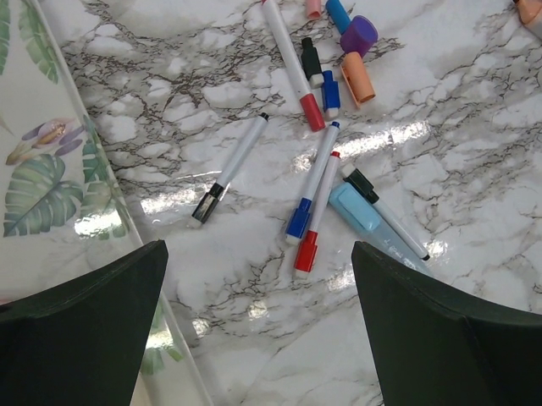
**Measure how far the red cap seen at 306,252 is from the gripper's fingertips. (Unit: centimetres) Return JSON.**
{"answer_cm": 13}

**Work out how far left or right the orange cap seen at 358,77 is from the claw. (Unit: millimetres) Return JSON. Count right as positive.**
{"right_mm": 77}

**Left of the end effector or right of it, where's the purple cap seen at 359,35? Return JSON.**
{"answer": "right"}

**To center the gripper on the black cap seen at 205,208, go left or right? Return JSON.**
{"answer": "left"}

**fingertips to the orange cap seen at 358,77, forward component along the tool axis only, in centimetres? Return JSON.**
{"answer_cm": 18}

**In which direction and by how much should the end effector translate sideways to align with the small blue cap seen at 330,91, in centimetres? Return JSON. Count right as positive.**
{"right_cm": 5}

